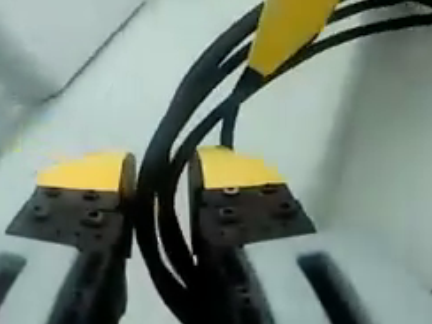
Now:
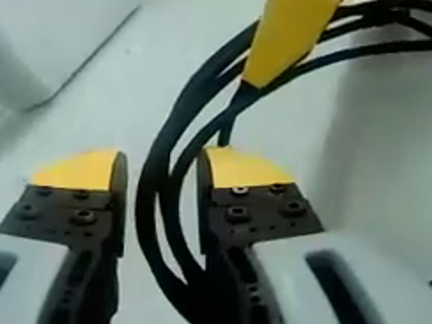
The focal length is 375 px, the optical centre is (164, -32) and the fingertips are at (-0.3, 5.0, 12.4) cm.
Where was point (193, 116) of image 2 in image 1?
[194, 107]
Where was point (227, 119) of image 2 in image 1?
[230, 108]
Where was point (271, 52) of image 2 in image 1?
[277, 35]
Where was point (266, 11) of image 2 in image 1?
out of view
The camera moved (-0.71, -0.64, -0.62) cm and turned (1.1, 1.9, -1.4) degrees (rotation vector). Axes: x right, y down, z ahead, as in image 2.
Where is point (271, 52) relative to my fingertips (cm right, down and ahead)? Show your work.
Same point in image 1: (277, 35)
Lens distortion: small
Corrected for the turn = (277, 35) rotated by (-1.1, -1.9, 1.4) degrees = (262, 44)
Shift in x = 262 - 271 = -9 px, too small to triangulate
Depth by eye ≈ 13.2 cm
Right of the camera ≈ 4.0 cm
Down from the camera ≈ 3.1 cm
Offset = (right, down, depth) - fingertips = (4.0, 3.1, 13.2) - (-0.3, 5.0, 12.4) = (4.3, -1.9, 0.8) cm
Would the fingertips close on that exact spot? no
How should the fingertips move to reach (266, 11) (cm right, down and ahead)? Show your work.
Same point in image 1: out of view, so can't triangulate
Depth by eye ≈ 13.8 cm
Right of the camera = (x - centre x) * depth / focal length = (266 - 164) * 13.8 / 375 = 3.8 cm
Down from the camera = (y - centre y) * depth / focal length = (11 - (-32)) * 13.8 / 375 = 1.6 cm
Offset = (right, down, depth) - fingertips = (3.8, 1.6, 13.8) - (-0.3, 5.0, 12.4) = (4.1, -3.4, 1.4) cm
Would the fingertips close on that exact spot? no
